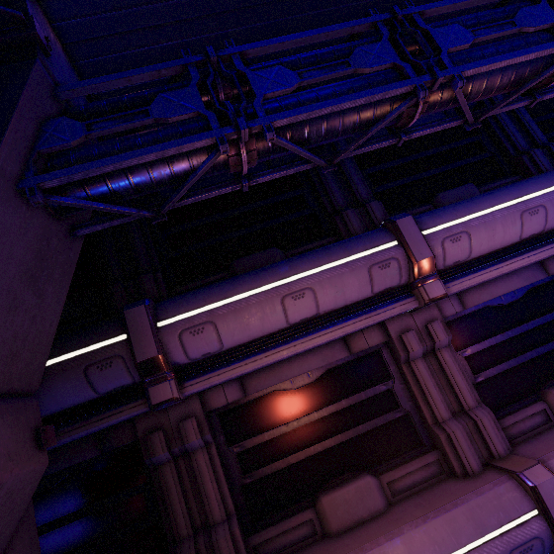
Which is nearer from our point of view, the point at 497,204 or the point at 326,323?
the point at 326,323

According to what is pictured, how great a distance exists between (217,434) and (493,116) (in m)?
10.1

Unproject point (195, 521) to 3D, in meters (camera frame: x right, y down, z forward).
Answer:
(-1.37, 4.11, 5.05)

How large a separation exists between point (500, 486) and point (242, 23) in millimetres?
8379

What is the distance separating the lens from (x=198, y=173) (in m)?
3.75

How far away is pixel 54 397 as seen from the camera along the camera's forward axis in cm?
476

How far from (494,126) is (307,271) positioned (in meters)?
6.78

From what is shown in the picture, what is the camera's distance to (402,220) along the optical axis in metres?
6.06

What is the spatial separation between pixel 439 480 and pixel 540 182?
6.26m

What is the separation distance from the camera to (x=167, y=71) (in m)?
3.79

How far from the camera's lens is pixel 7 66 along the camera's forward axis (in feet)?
10.5

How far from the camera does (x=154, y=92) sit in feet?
12.7

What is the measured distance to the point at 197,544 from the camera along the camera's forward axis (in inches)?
190

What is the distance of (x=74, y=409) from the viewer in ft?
16.5

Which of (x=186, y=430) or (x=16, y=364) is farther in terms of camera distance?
(x=186, y=430)

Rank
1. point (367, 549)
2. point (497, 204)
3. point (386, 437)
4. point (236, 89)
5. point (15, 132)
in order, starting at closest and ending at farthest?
1. point (15, 132)
2. point (236, 89)
3. point (367, 549)
4. point (386, 437)
5. point (497, 204)

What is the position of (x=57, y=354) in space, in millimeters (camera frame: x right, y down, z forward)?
(-3489, 1248, 4875)

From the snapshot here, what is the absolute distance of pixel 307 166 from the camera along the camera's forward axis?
4668mm

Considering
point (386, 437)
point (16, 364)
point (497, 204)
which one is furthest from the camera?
point (497, 204)

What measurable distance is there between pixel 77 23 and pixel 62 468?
6.92 m

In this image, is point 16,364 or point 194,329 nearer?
point 16,364

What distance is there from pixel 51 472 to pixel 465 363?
809cm

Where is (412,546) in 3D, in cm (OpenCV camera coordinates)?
(197, 395, 448)
